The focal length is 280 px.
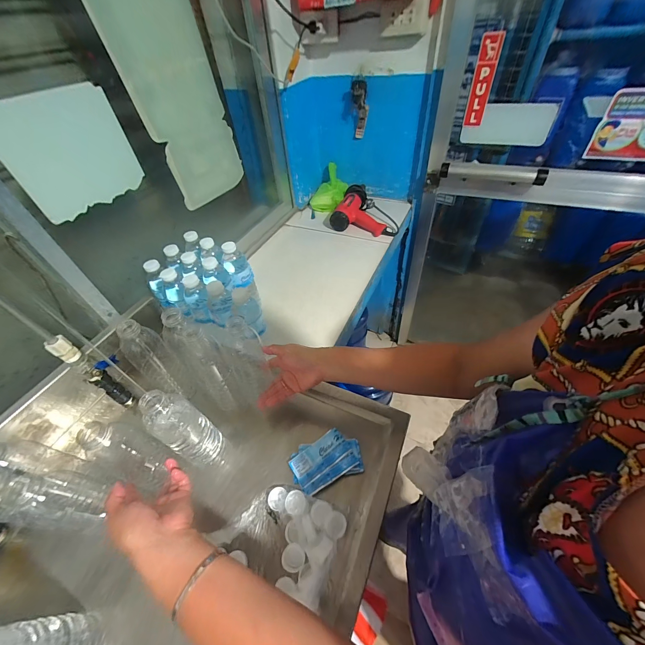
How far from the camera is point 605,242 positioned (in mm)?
1772

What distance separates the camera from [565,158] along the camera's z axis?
56.32 inches

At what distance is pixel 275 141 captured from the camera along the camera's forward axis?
0.986 metres

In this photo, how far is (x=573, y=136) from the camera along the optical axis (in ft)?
4.506

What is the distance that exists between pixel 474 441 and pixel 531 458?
0.173ft

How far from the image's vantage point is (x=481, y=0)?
1.060 m

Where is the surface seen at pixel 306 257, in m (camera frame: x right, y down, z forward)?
(-0.060, -0.238, 1.040)

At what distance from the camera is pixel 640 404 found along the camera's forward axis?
174 mm

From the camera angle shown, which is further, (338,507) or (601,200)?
(601,200)

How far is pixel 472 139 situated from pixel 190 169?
829mm

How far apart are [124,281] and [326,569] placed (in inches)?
26.26

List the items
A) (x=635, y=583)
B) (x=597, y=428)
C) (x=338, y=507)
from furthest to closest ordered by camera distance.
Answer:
1. (x=338, y=507)
2. (x=597, y=428)
3. (x=635, y=583)

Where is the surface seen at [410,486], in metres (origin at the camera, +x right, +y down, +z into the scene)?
(0.384, 0.714, 1.232)

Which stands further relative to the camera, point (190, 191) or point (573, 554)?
point (190, 191)

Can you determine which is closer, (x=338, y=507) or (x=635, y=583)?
(x=635, y=583)

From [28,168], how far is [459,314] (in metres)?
2.002

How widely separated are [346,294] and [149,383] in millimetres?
686

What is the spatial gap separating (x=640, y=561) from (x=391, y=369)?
307 millimetres

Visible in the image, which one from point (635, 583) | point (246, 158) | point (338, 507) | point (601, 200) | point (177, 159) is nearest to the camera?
point (635, 583)

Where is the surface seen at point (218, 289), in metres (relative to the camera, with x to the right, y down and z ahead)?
(-0.207, -0.065, 0.562)

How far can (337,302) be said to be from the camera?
1.069 metres

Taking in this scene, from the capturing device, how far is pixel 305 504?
428mm

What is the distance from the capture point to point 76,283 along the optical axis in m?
0.545
